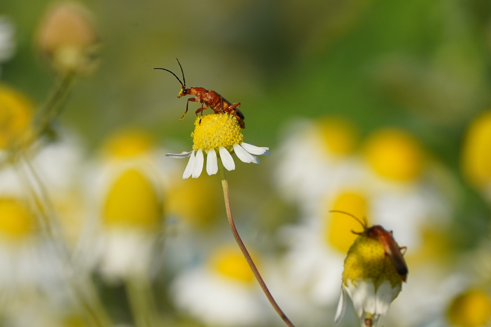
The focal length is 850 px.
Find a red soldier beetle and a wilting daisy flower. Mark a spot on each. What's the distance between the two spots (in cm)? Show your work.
Red soldier beetle: pixel (208, 100), depth ≈ 10.3 cm
Wilting daisy flower: pixel (219, 142), depth ≈ 9.5 cm
Gap in the image plane ≈ 0.6 cm
Depth gap = 10.3 - 9.5 = 0.8 cm
Straight-line distance = sqrt(gap in the image plane^2 + depth gap^2) = sqrt(0.6^2 + 0.8^2) = 1.0 cm
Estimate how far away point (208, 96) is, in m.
0.103
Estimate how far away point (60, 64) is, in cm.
13.0
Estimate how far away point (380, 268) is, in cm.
9.3
